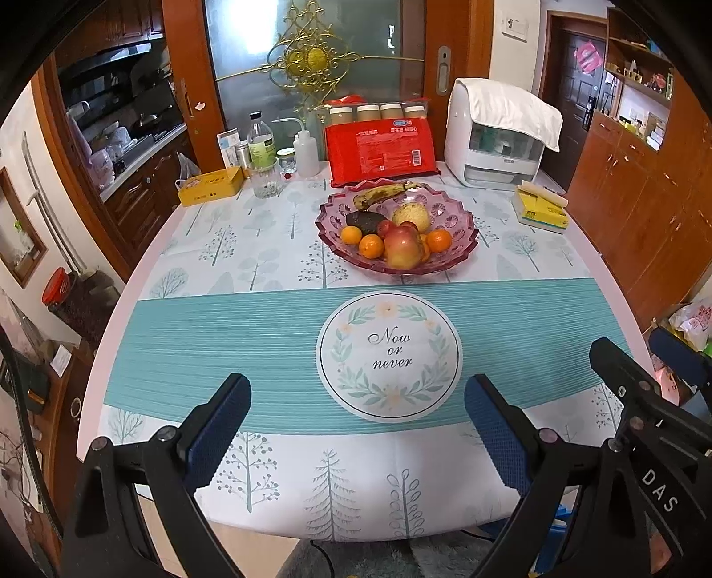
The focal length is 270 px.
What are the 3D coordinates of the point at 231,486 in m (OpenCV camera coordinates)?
(-0.151, 0.227, 0.253)

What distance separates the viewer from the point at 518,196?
21.90 inches

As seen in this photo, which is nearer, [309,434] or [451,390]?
[309,434]

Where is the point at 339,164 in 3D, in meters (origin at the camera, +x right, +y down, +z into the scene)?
(-0.035, -0.321, 0.585)

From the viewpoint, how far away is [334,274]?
0.458 m

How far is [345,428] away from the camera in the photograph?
305mm

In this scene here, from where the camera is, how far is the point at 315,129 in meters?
0.703

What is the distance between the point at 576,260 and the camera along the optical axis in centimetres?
47.2

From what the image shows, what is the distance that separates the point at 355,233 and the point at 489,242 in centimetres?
28.1

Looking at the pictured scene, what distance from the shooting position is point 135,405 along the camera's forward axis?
1.009 feet

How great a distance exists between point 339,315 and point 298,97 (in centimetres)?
66.4

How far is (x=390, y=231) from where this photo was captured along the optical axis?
1.307ft

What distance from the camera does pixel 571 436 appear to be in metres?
0.262

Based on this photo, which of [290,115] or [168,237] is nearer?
[168,237]

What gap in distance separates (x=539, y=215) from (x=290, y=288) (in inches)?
22.53

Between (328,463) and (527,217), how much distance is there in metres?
0.634

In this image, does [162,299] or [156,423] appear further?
[162,299]
